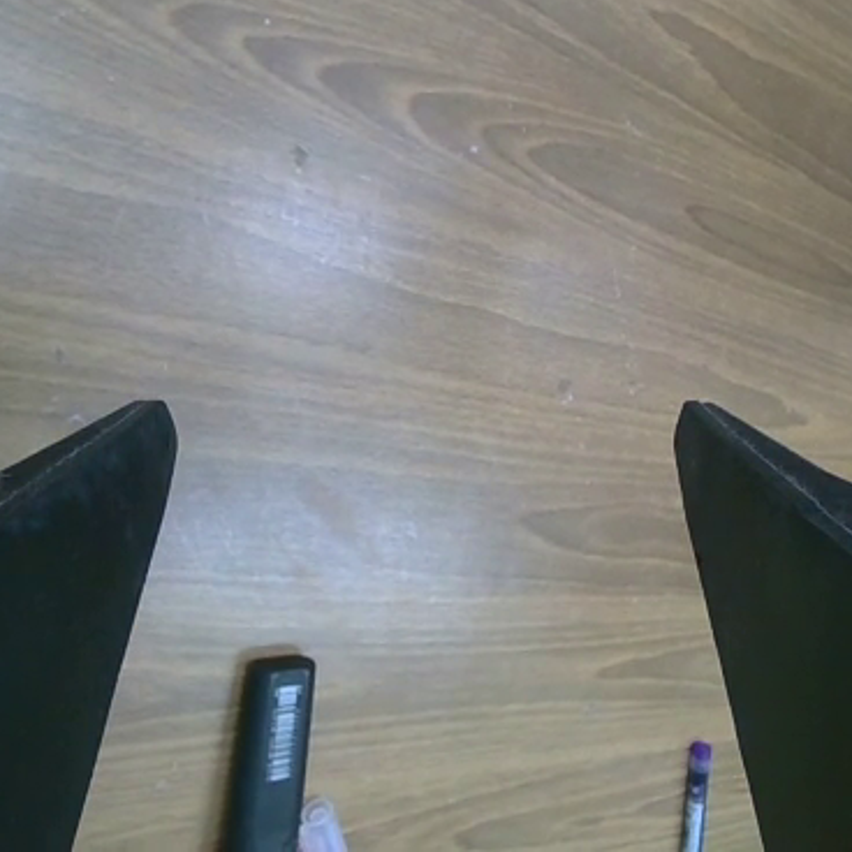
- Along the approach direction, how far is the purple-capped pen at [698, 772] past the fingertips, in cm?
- Approximately 3.1 centimetres.
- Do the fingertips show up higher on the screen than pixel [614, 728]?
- Yes.
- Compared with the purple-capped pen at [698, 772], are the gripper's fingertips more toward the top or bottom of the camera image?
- The gripper's fingertips are closer to the top edge than the purple-capped pen at [698, 772].
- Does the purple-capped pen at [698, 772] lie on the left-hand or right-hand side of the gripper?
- For the purple-capped pen at [698, 772], it's right.
